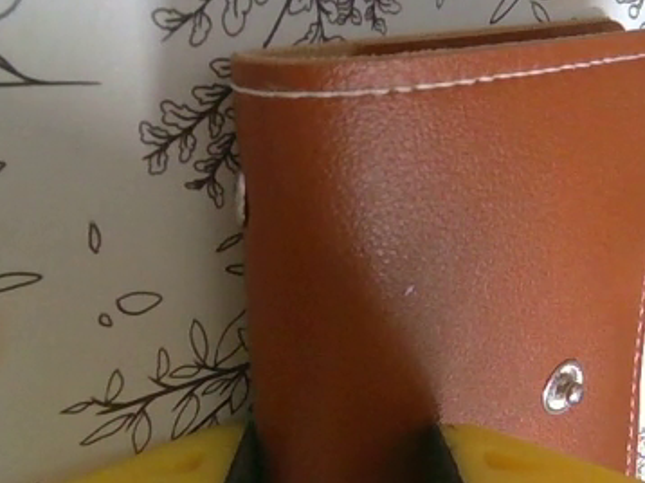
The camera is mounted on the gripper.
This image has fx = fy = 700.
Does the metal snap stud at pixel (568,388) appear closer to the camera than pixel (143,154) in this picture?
no
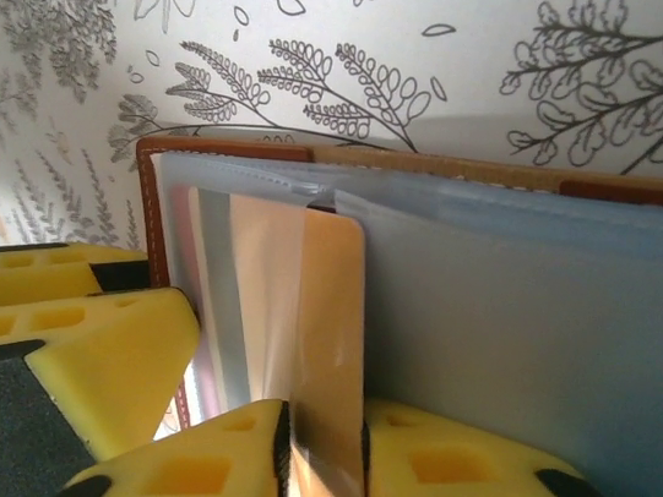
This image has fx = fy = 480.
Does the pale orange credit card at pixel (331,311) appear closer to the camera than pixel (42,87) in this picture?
yes
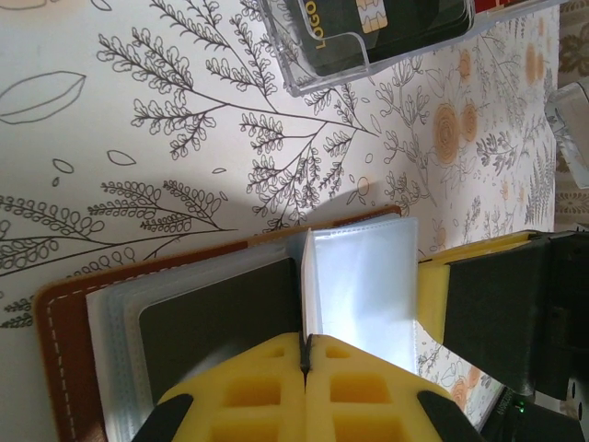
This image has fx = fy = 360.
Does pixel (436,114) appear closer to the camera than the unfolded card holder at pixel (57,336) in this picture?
no
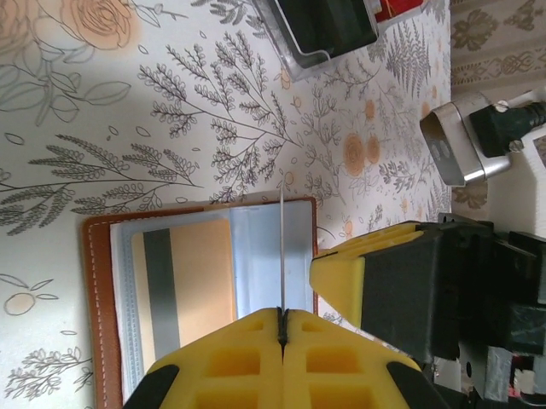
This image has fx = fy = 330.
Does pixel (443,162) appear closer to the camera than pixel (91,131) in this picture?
no
